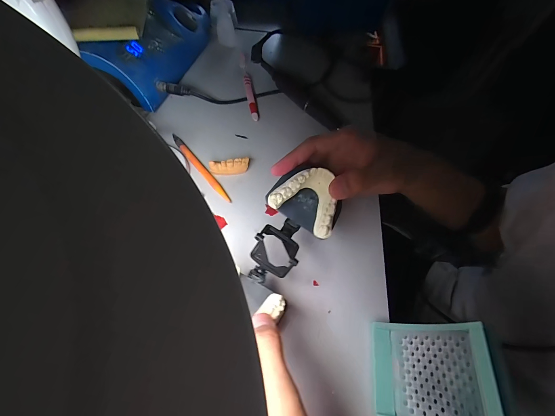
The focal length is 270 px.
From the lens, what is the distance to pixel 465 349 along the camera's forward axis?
20.7 centimetres

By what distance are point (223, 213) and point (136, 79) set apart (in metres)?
0.229

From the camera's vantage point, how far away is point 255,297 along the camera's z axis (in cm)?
23.1

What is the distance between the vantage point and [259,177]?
355 millimetres

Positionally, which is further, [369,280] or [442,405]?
[369,280]

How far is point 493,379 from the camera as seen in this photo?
0.618 ft

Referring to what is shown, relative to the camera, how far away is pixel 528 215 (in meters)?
0.307

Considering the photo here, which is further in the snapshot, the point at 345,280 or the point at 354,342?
the point at 345,280

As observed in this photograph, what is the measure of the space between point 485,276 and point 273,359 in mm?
384

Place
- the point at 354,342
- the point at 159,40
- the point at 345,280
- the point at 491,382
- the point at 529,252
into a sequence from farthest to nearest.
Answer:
1. the point at 159,40
2. the point at 529,252
3. the point at 345,280
4. the point at 354,342
5. the point at 491,382

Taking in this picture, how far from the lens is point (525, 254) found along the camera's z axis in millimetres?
328

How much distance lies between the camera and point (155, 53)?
0.399 m

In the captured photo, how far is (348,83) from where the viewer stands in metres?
0.462

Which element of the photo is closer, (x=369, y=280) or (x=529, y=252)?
(x=369, y=280)

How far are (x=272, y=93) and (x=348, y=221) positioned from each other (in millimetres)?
258

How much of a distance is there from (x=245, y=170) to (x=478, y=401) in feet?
1.004

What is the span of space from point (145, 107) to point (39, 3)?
196 millimetres

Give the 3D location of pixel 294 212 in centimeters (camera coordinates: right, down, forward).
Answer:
(1.6, 0.4, 26.1)

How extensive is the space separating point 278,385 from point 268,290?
0.089m

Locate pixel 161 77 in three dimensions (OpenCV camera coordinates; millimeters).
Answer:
(-174, -196, 404)

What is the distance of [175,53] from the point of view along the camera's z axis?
42.8 cm

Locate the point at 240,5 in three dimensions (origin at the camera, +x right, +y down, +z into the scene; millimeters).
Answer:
(-86, -470, 624)

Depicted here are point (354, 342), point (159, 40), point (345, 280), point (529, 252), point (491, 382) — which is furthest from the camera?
point (159, 40)
